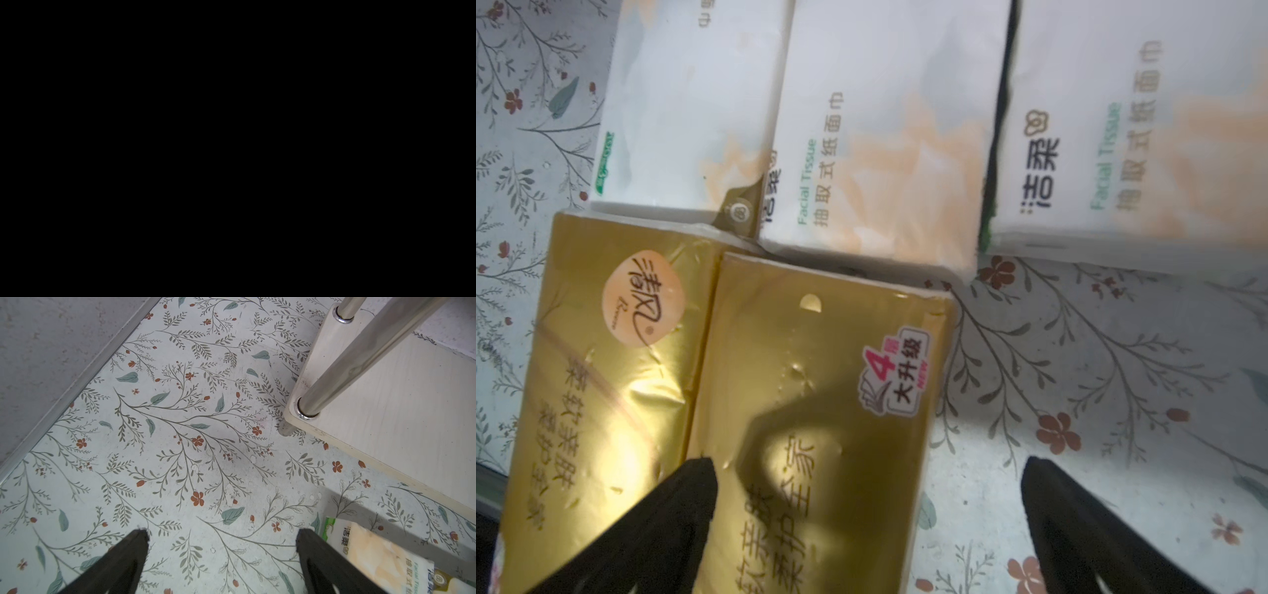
Getting the TCP in line with the white box at (373, 554) takes 145 millimeters right and 76 millimeters down.
The range from the camera to the white box at (373, 554) is 163 millimeters.
